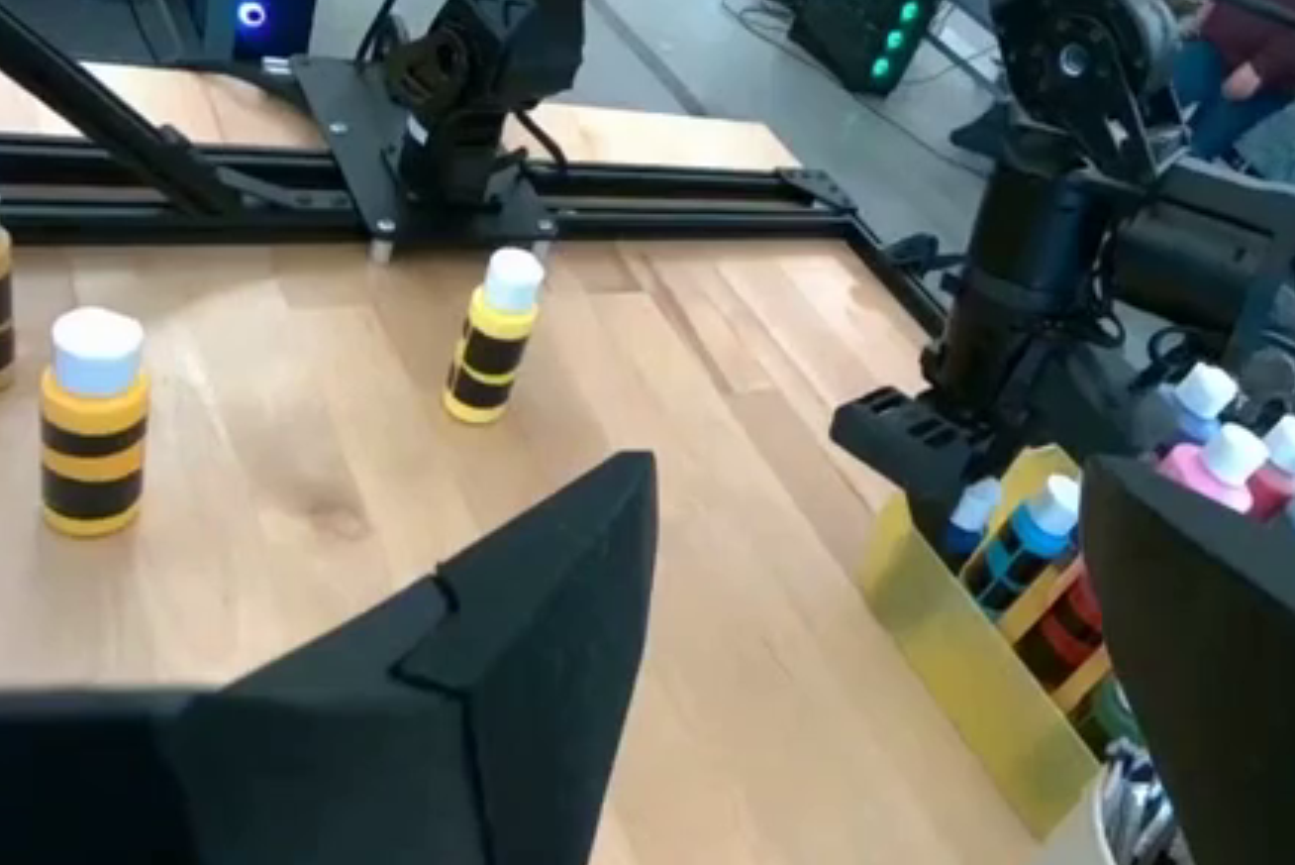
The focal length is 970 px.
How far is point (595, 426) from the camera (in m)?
0.56
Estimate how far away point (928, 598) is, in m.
0.50
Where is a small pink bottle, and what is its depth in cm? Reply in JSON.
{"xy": [1219, 471], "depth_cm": 50.0}
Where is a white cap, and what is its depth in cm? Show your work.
Pixel: (96, 337)
Edge pixels: (96, 307), (96, 396)
Size in the image = 396 - 307 = 89 px
Actual size: about 3.3 cm
Distance = focal length * actual size / size in the image = 970 * 3.3 / 89 = 36.0 cm
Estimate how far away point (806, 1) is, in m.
3.92
